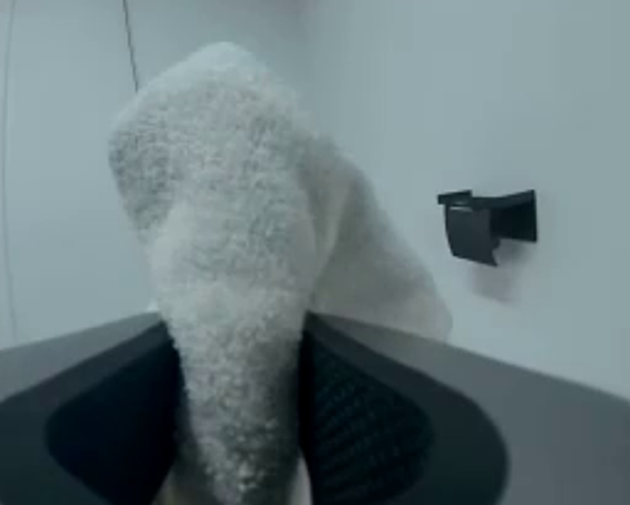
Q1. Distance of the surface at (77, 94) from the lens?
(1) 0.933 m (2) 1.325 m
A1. (2) 1.325 m

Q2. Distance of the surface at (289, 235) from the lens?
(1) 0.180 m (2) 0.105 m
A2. (2) 0.105 m

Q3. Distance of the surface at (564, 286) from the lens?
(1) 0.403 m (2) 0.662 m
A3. (2) 0.662 m

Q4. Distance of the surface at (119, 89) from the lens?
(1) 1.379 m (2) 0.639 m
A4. (1) 1.379 m

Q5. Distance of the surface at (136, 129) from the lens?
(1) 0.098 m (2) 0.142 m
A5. (1) 0.098 m

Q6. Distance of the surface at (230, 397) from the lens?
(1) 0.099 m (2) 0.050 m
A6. (1) 0.099 m

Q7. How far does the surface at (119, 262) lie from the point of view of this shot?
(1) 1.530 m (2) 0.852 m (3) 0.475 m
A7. (1) 1.530 m

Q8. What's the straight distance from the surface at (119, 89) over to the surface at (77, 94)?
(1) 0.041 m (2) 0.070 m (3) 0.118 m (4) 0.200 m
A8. (4) 0.200 m

